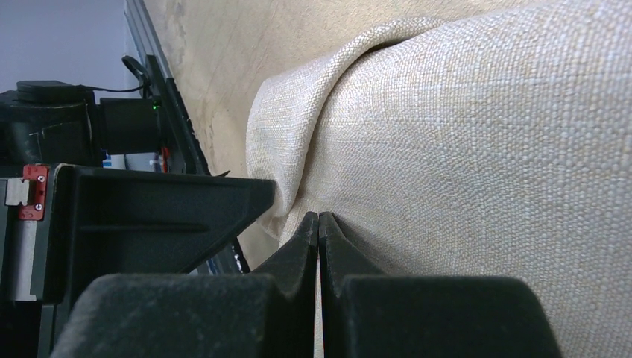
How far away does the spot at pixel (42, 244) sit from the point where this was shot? 0.116 metres
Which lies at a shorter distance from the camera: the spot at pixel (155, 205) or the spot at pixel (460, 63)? The spot at pixel (460, 63)
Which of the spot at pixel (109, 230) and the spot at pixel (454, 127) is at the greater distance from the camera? The spot at pixel (109, 230)
